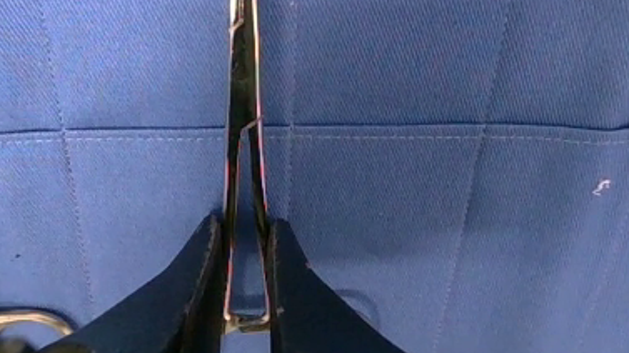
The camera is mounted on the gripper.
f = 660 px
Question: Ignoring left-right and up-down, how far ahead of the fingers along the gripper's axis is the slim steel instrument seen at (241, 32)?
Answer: Approximately 17 mm

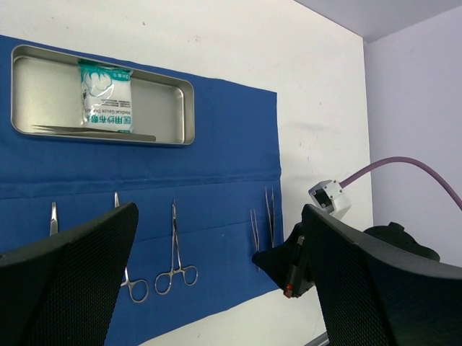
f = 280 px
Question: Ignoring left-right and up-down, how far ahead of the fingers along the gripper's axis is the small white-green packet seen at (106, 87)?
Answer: Approximately 194 mm

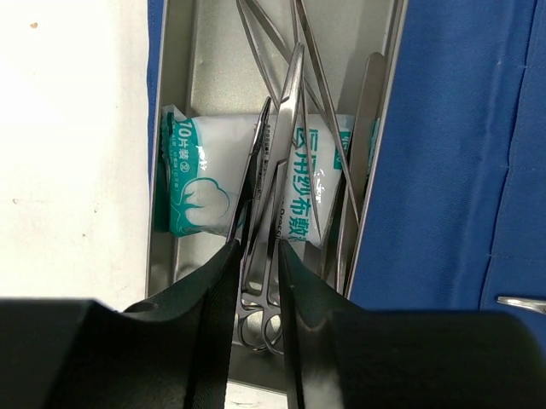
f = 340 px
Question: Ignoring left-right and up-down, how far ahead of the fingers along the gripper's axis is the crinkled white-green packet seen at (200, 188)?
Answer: Approximately 13 mm

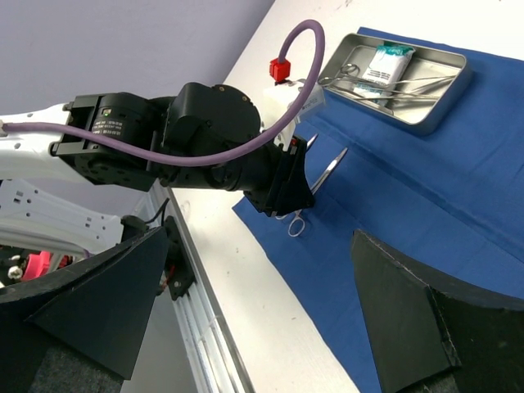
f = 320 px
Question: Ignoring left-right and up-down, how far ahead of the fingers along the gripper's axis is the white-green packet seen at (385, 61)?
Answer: Approximately 314 mm

